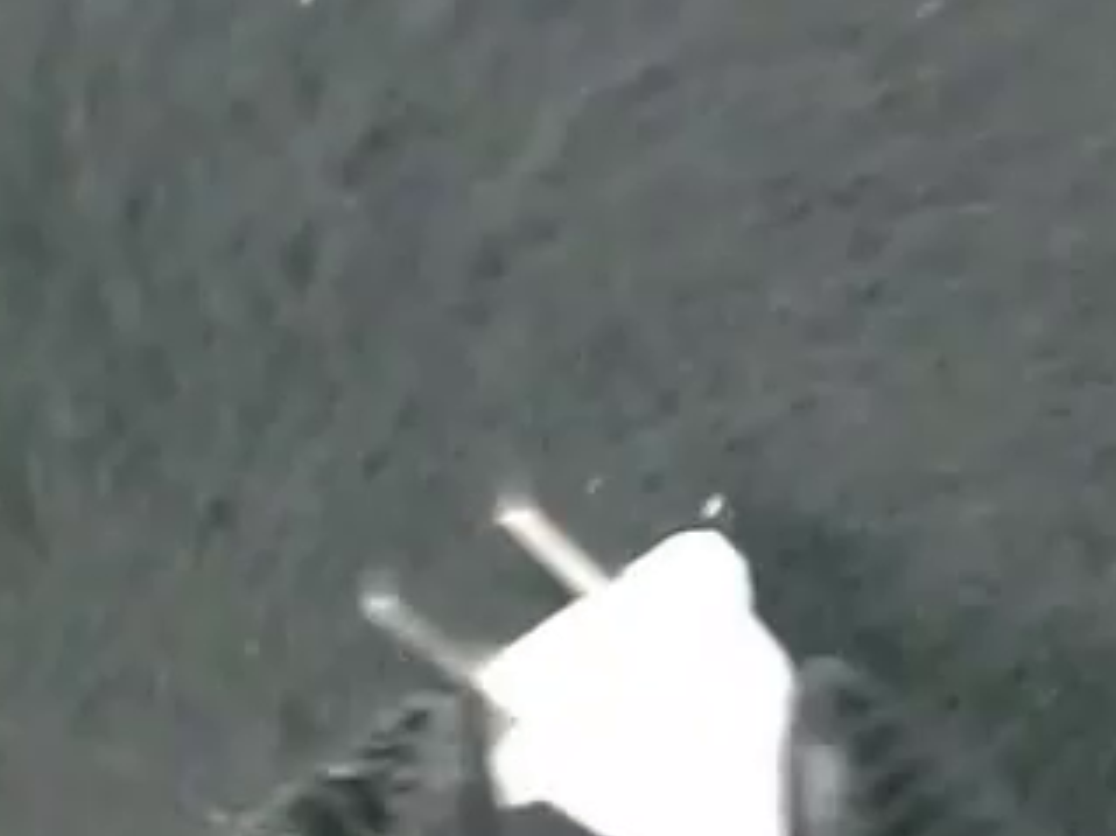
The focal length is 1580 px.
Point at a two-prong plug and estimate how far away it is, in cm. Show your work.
Position in the image: (648, 680)
Opposite edges: (547, 805), (779, 642)
Span in pixels = sqrt((779 - 547)^2 + (805 - 642)^2) = 284 px
Actual span: about 2.4 cm
Depth = focal length * actual span / span in pixels = 1580 * 2.4 / 284 = 13.4 cm
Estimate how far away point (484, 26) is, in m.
0.12
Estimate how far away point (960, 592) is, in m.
0.14
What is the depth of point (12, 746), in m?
0.14
